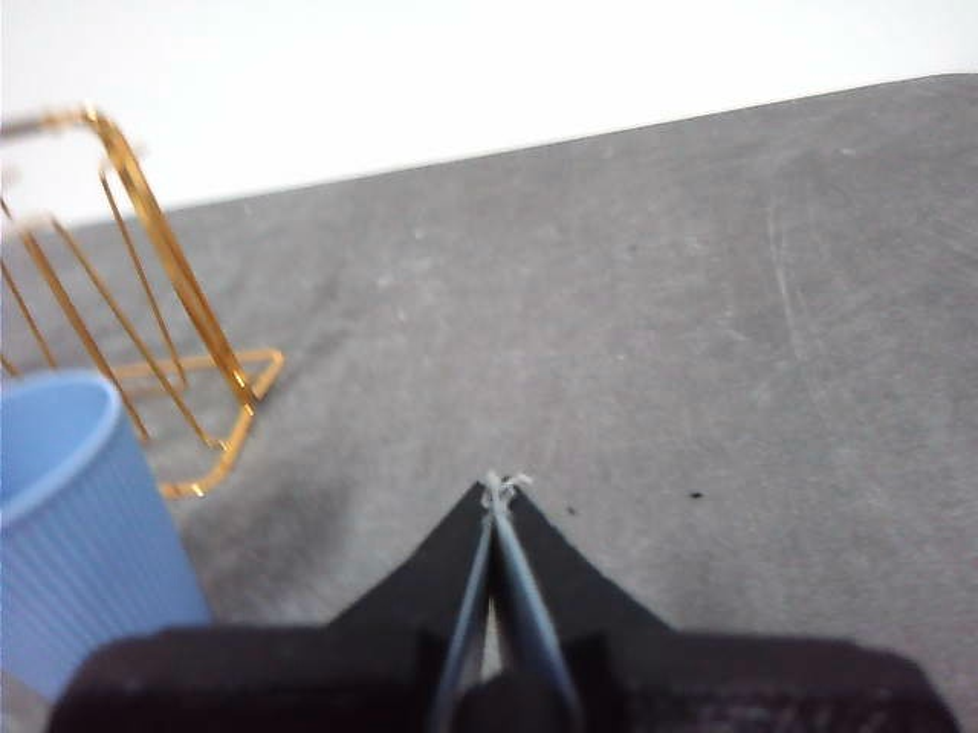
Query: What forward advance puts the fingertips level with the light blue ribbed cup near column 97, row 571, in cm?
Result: 7.6 cm forward.
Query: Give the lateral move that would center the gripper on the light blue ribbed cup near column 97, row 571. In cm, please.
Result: My estimate is 12.8 cm left.
